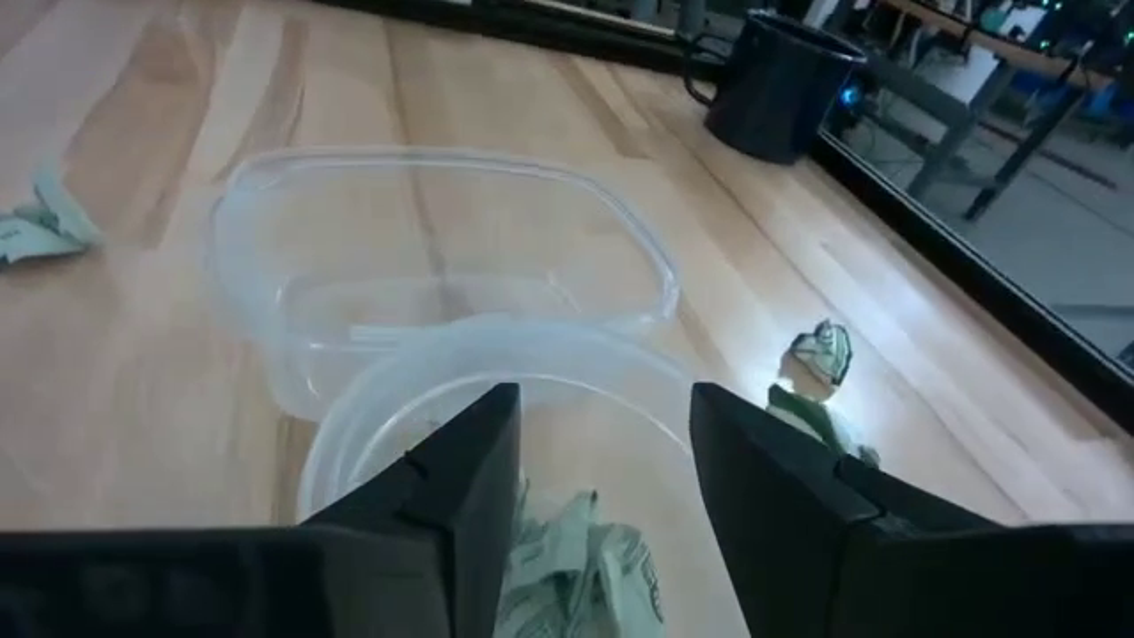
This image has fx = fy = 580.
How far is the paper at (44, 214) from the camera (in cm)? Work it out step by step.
True span ≈ 2.8 cm
Edge pixels: (37, 171), (51, 253)
Span in the image = √((51 − 37)² + (253 − 171)²) = 83 px
Distance from the camera = focal length × true span / span in the image = 580 × 2.8 / 83 = 19.6 cm
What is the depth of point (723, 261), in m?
0.32
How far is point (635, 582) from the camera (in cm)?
14.6
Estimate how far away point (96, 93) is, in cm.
27.1
